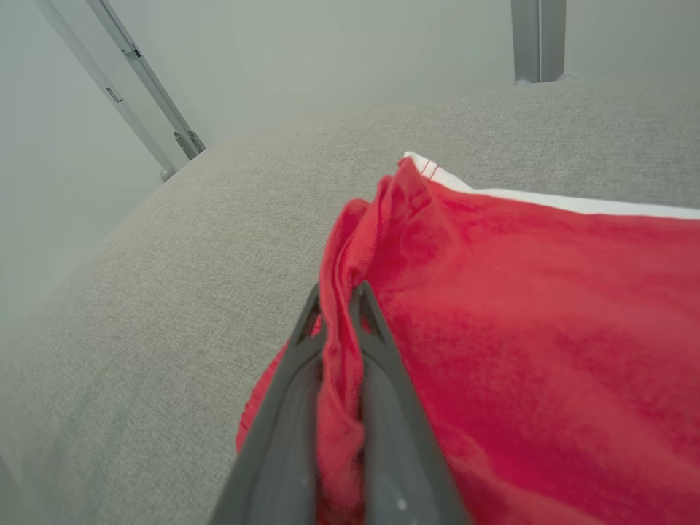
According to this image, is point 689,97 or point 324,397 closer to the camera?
point 324,397

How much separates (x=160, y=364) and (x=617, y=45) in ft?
2.280

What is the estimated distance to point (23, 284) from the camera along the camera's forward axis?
713 millimetres

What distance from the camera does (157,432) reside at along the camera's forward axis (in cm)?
20.8

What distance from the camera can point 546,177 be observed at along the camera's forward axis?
0.739 ft

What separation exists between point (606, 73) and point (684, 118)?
1.368 feet

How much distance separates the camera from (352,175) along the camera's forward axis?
0.306 meters

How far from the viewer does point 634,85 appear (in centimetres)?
27.0

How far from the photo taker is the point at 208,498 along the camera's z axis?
173 mm

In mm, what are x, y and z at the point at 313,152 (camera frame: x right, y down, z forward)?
(-38, -113, 370)

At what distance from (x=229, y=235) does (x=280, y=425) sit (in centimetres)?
26.9

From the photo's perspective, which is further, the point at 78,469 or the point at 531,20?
the point at 531,20

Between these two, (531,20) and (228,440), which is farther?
(531,20)

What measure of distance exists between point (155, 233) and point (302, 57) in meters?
0.578

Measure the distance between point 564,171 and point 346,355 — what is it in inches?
8.25

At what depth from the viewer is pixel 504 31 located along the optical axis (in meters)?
0.571

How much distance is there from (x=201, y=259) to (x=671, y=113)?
352 mm

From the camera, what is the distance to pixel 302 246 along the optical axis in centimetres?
26.4

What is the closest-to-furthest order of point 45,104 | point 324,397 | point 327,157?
point 324,397 < point 327,157 < point 45,104

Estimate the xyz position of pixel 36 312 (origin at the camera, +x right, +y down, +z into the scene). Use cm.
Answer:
(-35.4, 5.7, 37.7)

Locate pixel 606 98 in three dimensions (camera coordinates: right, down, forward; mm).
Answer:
(189, -122, 271)

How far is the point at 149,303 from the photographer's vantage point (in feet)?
0.954

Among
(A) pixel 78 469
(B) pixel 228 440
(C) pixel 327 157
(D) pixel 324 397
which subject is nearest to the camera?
(D) pixel 324 397
